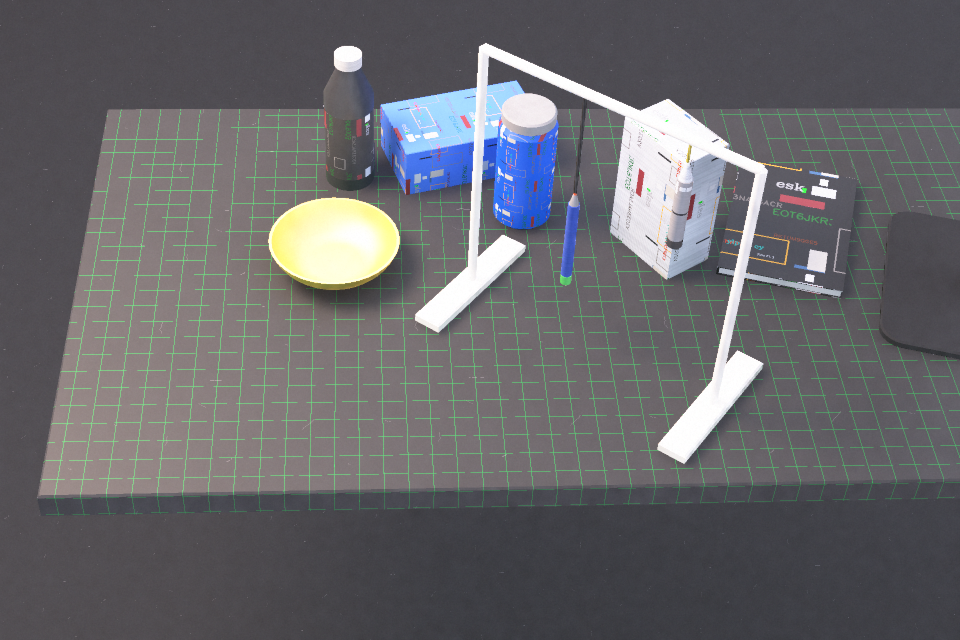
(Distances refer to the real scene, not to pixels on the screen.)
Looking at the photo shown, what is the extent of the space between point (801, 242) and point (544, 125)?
323 millimetres

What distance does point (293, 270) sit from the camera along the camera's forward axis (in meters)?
1.669

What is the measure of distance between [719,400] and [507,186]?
0.340 meters

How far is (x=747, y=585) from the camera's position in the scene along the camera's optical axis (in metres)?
2.295

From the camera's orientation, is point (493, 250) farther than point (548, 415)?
Yes

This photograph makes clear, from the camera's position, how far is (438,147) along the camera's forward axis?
1.753 m

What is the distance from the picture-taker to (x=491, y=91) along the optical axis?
1.832m

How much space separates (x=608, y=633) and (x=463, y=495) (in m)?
0.814

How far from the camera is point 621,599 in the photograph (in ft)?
7.441

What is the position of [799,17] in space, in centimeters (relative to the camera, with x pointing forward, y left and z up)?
(337.9, -68.6, 64.9)

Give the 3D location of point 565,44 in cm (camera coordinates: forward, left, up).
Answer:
(326.8, -17.8, 57.2)

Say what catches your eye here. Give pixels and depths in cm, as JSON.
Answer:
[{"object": "box", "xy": [441, 137], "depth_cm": 176.6}]

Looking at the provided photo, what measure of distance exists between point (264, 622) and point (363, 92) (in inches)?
33.88

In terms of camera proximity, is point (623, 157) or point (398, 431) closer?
point (398, 431)

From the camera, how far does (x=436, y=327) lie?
1.621 metres

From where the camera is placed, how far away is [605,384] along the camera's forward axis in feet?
5.199

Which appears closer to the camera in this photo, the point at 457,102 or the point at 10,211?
the point at 457,102

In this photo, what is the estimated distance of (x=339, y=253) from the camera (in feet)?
5.586
